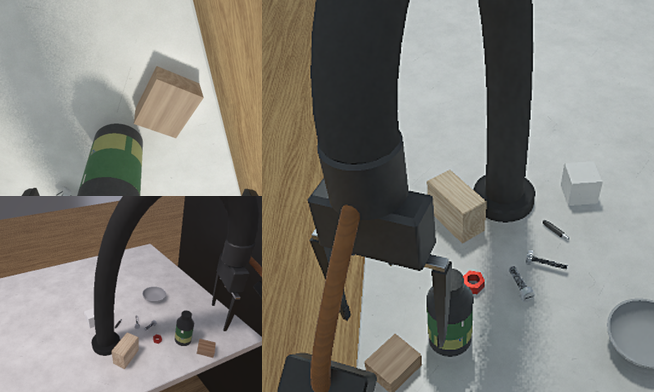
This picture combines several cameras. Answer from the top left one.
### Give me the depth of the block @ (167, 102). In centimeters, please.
approximately 19.6 cm

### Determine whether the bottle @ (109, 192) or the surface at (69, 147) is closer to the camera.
the bottle @ (109, 192)

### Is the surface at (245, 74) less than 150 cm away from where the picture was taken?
yes

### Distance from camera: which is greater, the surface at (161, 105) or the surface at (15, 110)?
the surface at (15, 110)

